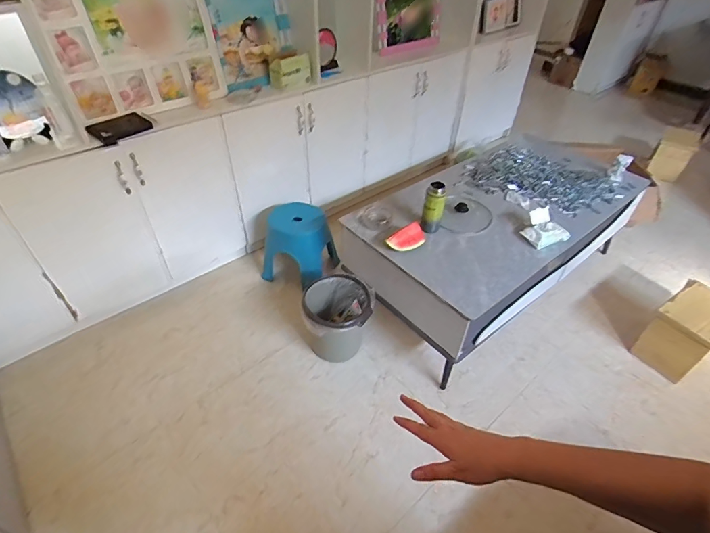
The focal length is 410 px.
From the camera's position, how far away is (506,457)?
1.557 feet

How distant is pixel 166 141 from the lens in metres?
1.650

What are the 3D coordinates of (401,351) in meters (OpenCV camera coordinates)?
(0.213, 0.384, 1.844)

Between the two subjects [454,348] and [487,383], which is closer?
[454,348]

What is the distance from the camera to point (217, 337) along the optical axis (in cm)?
182.8

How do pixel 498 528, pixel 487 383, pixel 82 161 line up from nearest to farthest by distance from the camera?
pixel 498 528 → pixel 82 161 → pixel 487 383

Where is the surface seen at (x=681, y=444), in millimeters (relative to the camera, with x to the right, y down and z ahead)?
(1225, 669, 1531)

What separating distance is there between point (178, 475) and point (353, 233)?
107.9 cm

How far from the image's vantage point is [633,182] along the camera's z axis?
6.728 feet

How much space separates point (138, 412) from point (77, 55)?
129.5 centimetres

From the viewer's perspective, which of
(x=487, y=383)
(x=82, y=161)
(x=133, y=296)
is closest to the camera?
(x=82, y=161)

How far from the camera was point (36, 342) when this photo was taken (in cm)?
167.3

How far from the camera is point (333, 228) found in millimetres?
2403

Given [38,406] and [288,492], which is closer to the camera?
[288,492]

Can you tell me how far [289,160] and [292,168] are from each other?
46mm

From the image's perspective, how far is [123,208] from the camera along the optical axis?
163.0cm

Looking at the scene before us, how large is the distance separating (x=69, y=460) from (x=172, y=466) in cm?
33.6

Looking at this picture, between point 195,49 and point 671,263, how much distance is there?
8.296ft

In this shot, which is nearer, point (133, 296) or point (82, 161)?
point (82, 161)

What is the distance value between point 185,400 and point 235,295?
0.573 metres

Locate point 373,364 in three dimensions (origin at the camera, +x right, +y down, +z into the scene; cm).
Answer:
(7.9, 41.6, 173.6)

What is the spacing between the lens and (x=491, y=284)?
1.428m

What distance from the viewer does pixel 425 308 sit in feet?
4.998
